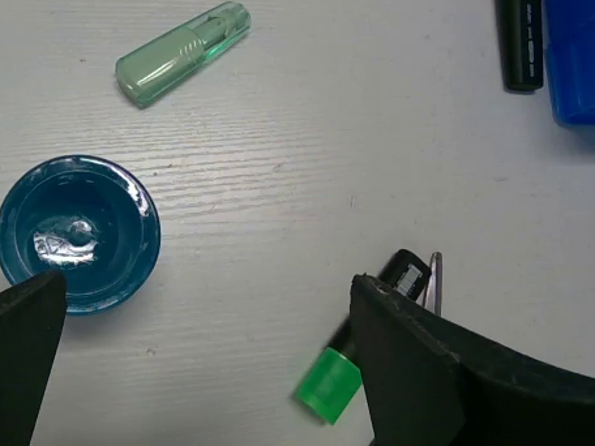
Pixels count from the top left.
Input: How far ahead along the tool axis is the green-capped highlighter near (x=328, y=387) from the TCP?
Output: 22 mm
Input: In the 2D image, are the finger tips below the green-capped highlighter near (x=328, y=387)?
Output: No
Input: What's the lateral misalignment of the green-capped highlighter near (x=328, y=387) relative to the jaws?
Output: Right: 59 mm
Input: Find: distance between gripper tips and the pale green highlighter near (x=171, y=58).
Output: 168 mm
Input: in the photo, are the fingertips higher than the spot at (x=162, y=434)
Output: Yes
